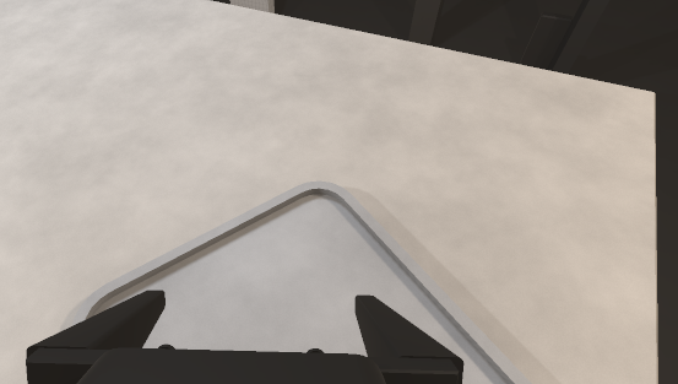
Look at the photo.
Camera-to-tray @ column 308, row 301 range? roughly 10.5 inches
distance from camera to point column 665, row 99? roughly 57.8 inches
Taking depth into account, what's the distance between point column 647, row 111 and the tray @ column 308, row 301? roughly 14.3 inches
